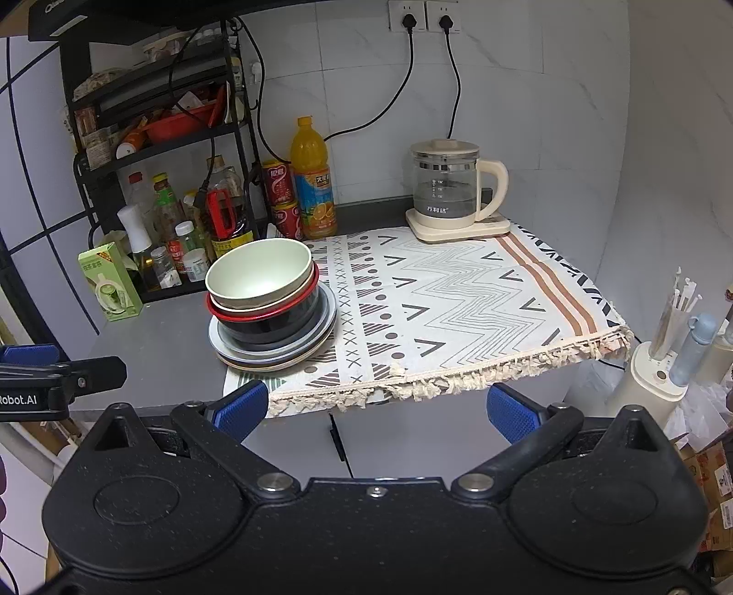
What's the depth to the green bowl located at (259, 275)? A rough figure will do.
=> around 51 centimetres
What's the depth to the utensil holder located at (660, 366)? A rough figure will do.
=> around 68 centimetres
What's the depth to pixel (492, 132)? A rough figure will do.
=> around 79 centimetres
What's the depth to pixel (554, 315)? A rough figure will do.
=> around 52 centimetres
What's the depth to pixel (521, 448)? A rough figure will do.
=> around 6 centimetres
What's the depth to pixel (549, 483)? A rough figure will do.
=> around 5 centimetres
